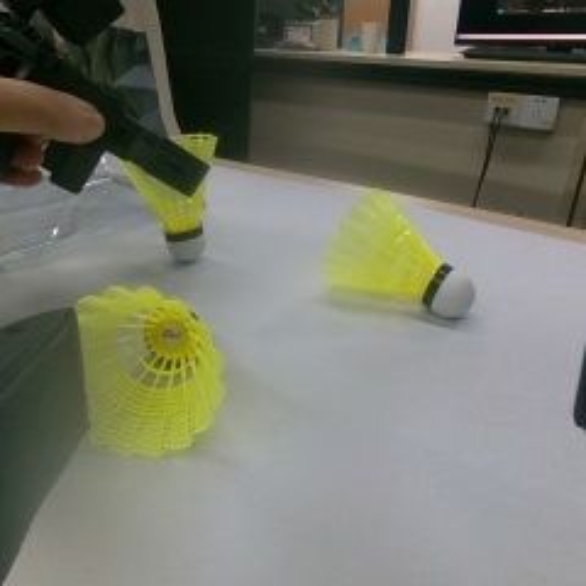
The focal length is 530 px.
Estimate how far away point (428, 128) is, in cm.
154.5
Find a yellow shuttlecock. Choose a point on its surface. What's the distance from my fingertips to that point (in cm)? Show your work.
Where the fingertips would meet: at (324, 323), depth: about 11.2 cm
Yellow shuttlecock: at (152, 360), depth: about 23.6 cm
Forward = object depth - fingertip depth = 23.6 - 11.2 = 12.4 cm
Right of the fingertips: about -6.7 cm
Down from the fingertips: about 2.4 cm
Distance = sqrt(forward^2 + right^2 + down^2) = sqrt(12.4^2 + (-6.7)^2 + 2.4^2) = 14.3 cm
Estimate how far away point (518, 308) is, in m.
0.308
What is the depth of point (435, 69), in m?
1.467
